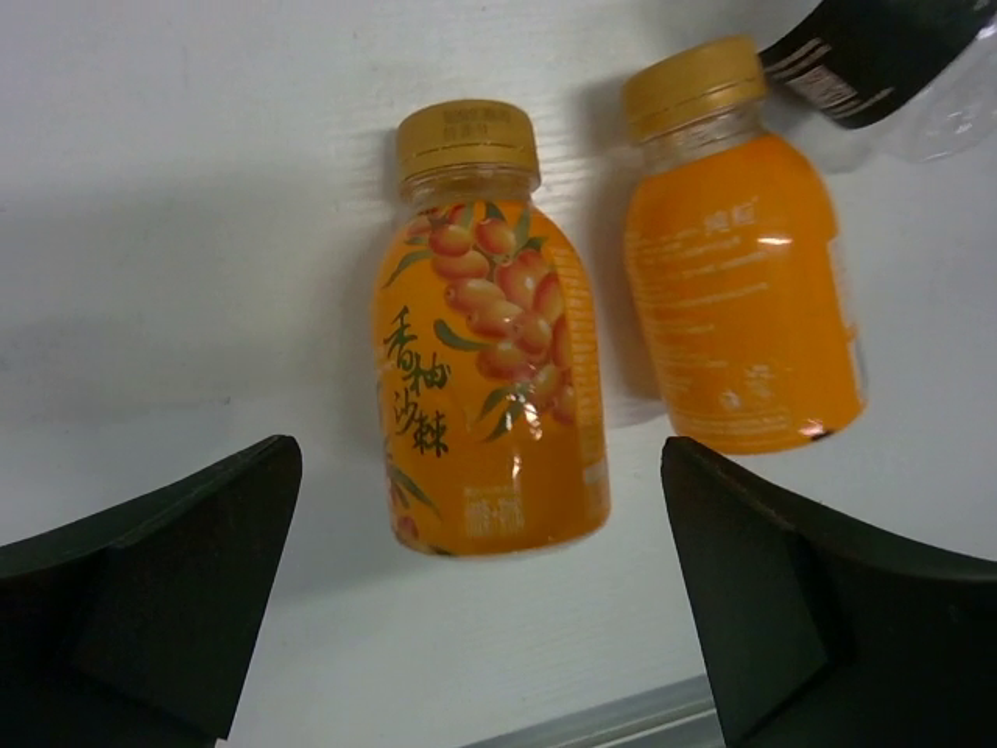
If the image is read out row by row starting from the top, is the orange bottle at <483, 299> reached after the dark label at <860, 58>?
[A] no [B] yes
B
Asked which side of the dark label at <860, 58> the orange bottle at <483, 299> is on, which answer would be a lie, right or left?
[A] right [B] left
A
A hand sweeping in sideways from the left side of the frame would come level with which one first, the orange bottle at <483, 299> or the dark label at <860, 58>?
[A] the orange bottle [B] the dark label
A
